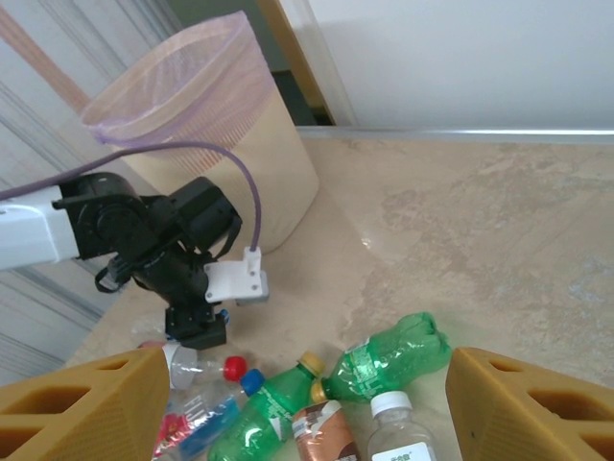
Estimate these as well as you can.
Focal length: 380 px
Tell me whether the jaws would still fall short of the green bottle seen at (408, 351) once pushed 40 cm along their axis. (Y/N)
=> N
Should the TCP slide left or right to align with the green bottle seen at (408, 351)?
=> right
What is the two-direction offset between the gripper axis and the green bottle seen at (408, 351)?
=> right 10.2 cm, down 21.2 cm
